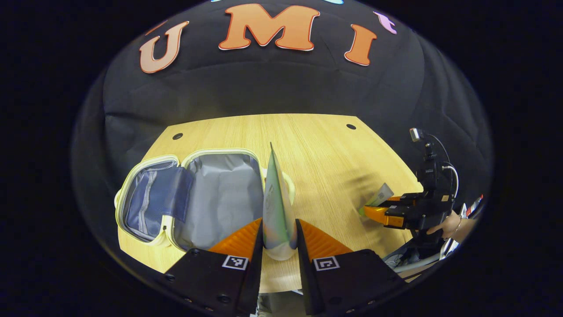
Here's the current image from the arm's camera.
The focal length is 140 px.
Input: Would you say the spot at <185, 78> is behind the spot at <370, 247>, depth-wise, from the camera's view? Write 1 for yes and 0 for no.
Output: 1
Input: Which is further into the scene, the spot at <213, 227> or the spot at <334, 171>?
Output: The spot at <334, 171>
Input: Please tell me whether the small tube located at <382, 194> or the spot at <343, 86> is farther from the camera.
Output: The spot at <343, 86>
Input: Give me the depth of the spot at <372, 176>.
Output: 41.1 centimetres
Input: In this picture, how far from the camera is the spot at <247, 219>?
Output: 29.4 centimetres
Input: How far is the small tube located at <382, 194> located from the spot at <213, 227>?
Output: 39.1 centimetres
